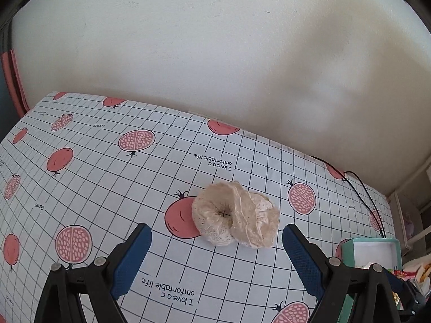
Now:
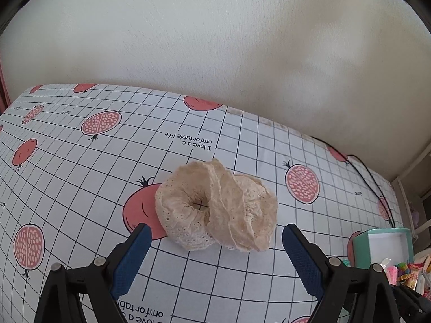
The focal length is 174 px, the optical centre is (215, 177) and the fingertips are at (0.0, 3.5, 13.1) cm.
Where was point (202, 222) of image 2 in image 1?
[227, 226]
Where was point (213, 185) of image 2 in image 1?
[236, 201]
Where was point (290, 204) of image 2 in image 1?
[290, 215]
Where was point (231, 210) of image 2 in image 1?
[247, 218]
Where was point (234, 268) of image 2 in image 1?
[246, 259]
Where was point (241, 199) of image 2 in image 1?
[254, 211]
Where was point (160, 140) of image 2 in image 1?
[190, 160]
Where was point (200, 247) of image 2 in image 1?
[224, 244]
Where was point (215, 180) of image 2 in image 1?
[238, 197]
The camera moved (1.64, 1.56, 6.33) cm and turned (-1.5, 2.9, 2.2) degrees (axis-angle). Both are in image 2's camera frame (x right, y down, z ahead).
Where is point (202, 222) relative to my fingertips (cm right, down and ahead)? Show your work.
In image 1: (227, 226)
Lens distortion: small
Corrected for the turn = (227, 226) rotated by (1.5, -2.9, -2.2) degrees = (220, 221)
Shift in x = 220 - 202 = 18 px
Pixels from centre = 220 - 215 = 5 px
Depth = (focal length * move right - pixels from centre * move ahead) / shift = (174 * 1.64 - 5 * 6.33) / 18 = (285.36 - 31.65) / 18 = 253.71 / 18 = 14.1 cm
Right of the camera = (x - centre x) * depth / focal length = (202 - 215) * 14.1 / 174 = -1.1 cm
Down from the camera = (y - centre y) * depth / focal length = (222 - 177) * 14.1 / 174 = 3.6 cm
From the fingertips = (right, down, depth) - fingertips = (-1.1, 3.6, 14.1) - (0.0, 3.5, 13.1) = (-1.1, 0.1, 1.0) cm
Is that point where the fingertips would close? maybe
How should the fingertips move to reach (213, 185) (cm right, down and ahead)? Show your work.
In image 1: (236, 201)
Lens distortion: small
Corrected for the turn = (236, 201) rotated by (1.5, -2.9, -2.2) degrees = (228, 196)
Shift in x = 228 - 213 = 15 px
Pixels from centre = 228 - 215 = 13 px
Depth = (focal length * move right - pixels from centre * move ahead) / shift = (174 * 1.64 - 13 * 6.33) / 15 = (285.36 - 82.29) / 15 = 203.07 / 15 = 13.5 cm
Right of the camera = (x - centre x) * depth / focal length = (213 - 215) * 13.5 / 174 = -0.2 cm
Down from the camera = (y - centre y) * depth / focal length = (185 - 177) * 13.5 / 174 = 0.6 cm
From the fingertips = (right, down, depth) - fingertips = (-0.2, 0.6, 13.5) - (0.0, 3.5, 13.1) = (-0.2, -2.9, 0.4) cm
Is that point where the fingertips would close? no
